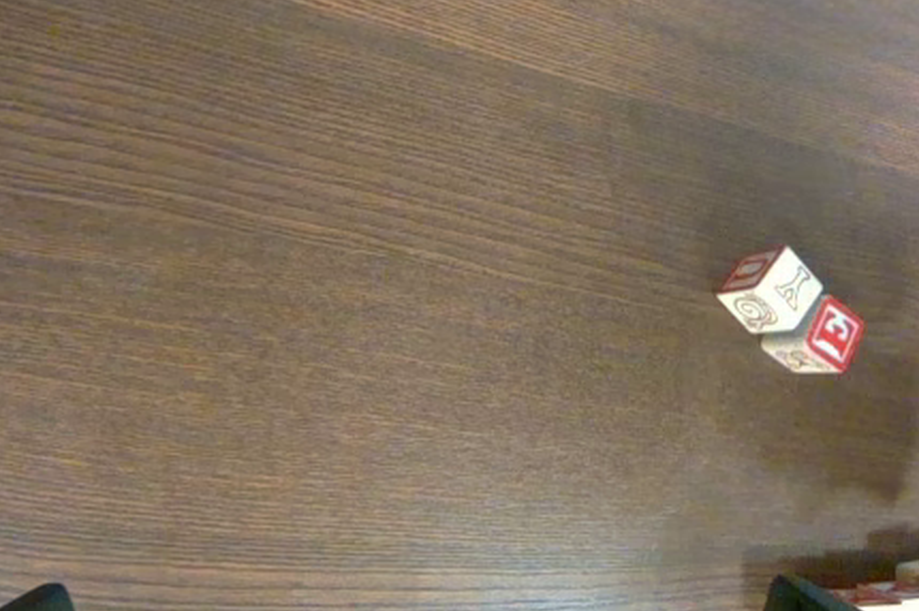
- What's the actual width across the pale wooden block seen at x=772, y=287?
- 0.040 m
- Guess how far the pale wooden block seen at x=772, y=287 is from the lens.
- 0.336 m
